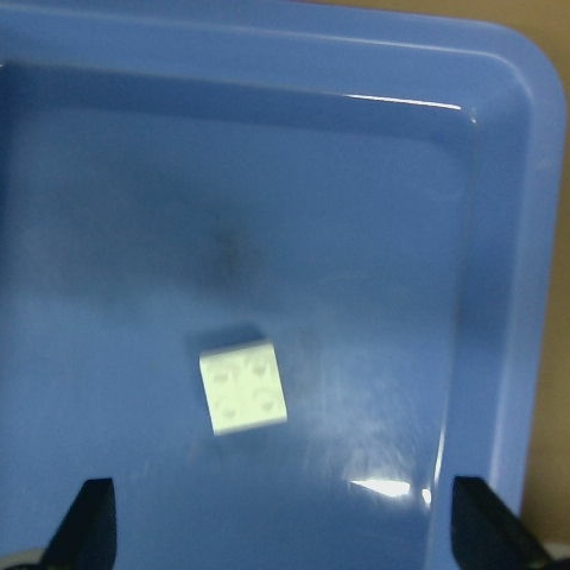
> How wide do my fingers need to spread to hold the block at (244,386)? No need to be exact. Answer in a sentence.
The block at (244,386) is approximately 3 centimeters in width.
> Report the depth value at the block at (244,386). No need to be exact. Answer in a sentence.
The block at (244,386) appears at a camera distance of 23 centimeters.
